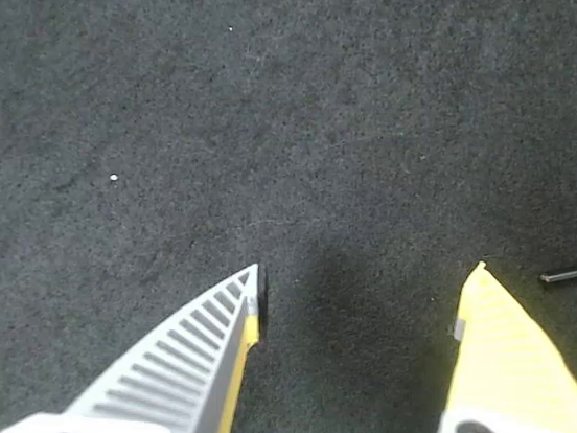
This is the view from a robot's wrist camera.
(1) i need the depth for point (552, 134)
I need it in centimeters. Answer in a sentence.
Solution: The z-distance from the camera to point (552, 134) is 16.3 cm.
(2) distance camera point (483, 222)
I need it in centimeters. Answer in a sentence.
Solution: From where the picture was taken, point (483, 222) is about 16.1 cm away.
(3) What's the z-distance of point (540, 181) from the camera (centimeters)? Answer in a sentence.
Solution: The z-distance from the camera to point (540, 181) is 16.2 cm.
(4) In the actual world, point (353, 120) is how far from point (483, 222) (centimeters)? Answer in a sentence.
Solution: The segment joining point (353, 120) and point (483, 222) has a length of 5.5 cm.
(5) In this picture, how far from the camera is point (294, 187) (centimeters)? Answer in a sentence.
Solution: Point (294, 187) lies at roughly 15.9 cm from the camera.
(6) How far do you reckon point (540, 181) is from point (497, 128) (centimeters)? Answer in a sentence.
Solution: Taking depth into account, point (540, 181) and point (497, 128) are 2.3 cm apart.
